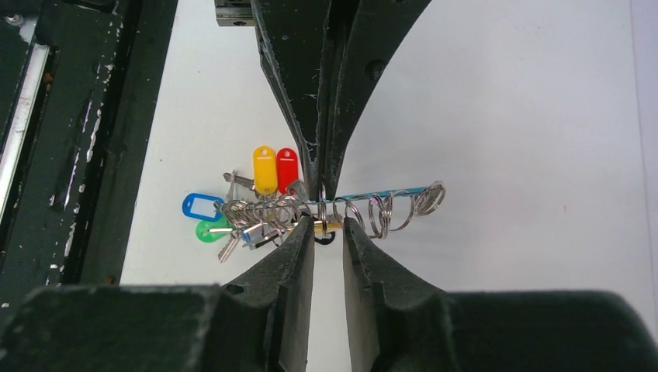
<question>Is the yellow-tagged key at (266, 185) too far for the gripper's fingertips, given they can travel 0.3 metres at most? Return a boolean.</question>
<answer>false</answer>
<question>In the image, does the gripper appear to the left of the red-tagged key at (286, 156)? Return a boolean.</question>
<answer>false</answer>
